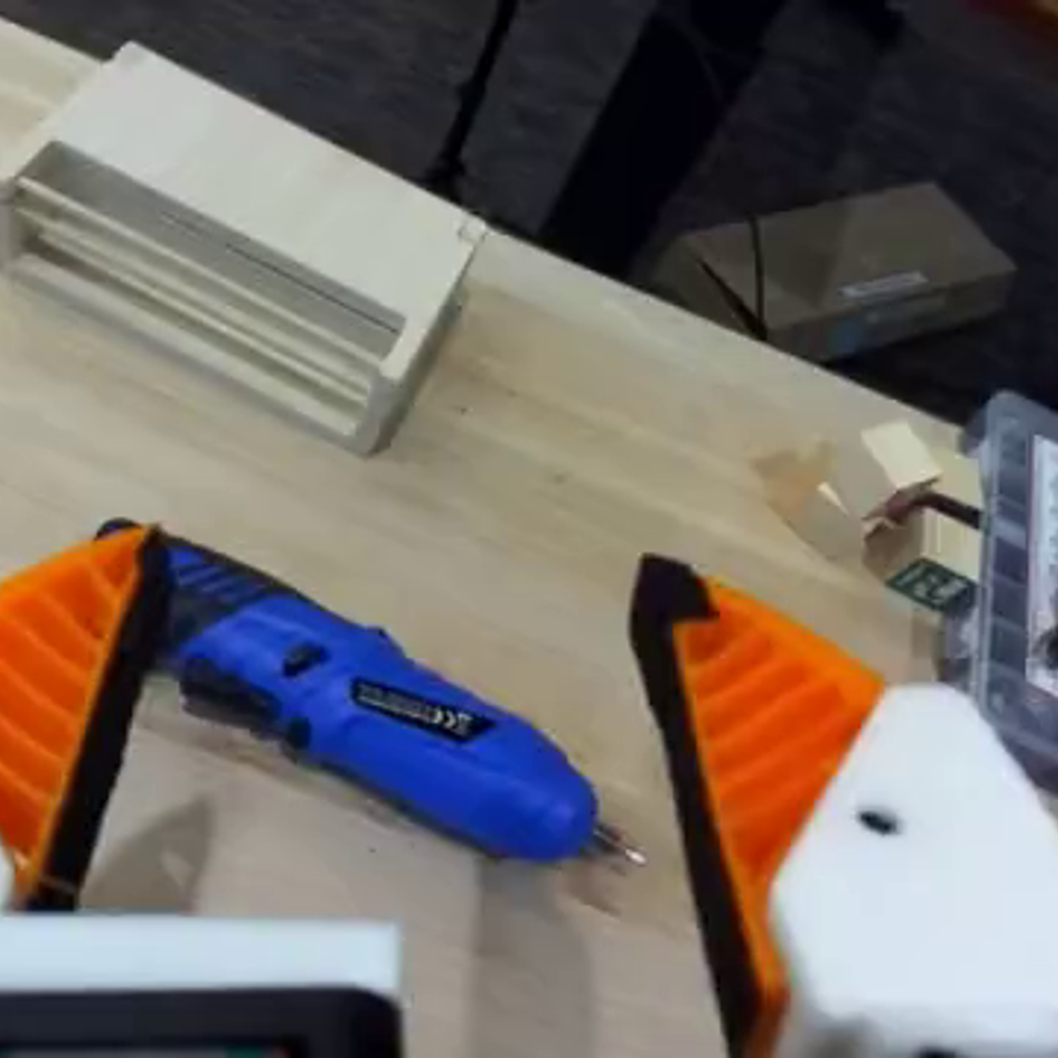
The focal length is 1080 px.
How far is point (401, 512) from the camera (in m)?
0.454
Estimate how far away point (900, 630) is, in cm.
48.9
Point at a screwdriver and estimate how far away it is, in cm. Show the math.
Pixel: (286, 671)
Opposite edges: (363, 785), (419, 669)
Apparent span = √((419 − 363)² + (785 − 669)²) = 129 px
True span ≈ 4.4 cm
Distance from the camera = focal length × true span / apparent span = 1080 × 4.4 / 129 = 36.8 cm
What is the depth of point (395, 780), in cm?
36.4
